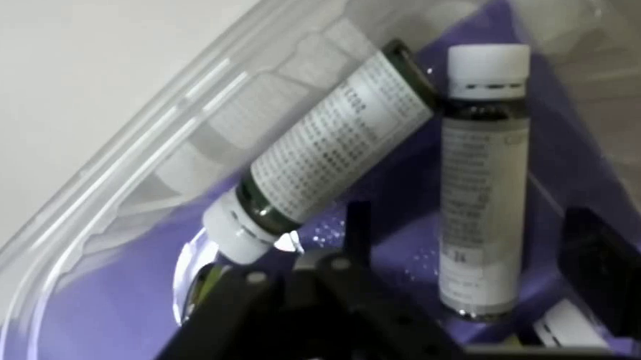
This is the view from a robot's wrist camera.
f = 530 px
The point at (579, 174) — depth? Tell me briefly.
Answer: The z-distance from the camera to the point at (579, 174) is 16.1 cm.
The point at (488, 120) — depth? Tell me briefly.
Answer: The z-distance from the camera to the point at (488, 120) is 14.1 cm.
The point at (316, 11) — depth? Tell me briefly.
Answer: The z-distance from the camera to the point at (316, 11) is 16.5 cm.
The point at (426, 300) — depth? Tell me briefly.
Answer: The z-distance from the camera to the point at (426, 300) is 17.8 cm.
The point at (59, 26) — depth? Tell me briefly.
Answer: The z-distance from the camera to the point at (59, 26) is 18.1 cm.
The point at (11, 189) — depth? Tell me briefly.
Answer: The z-distance from the camera to the point at (11, 189) is 19.6 cm.
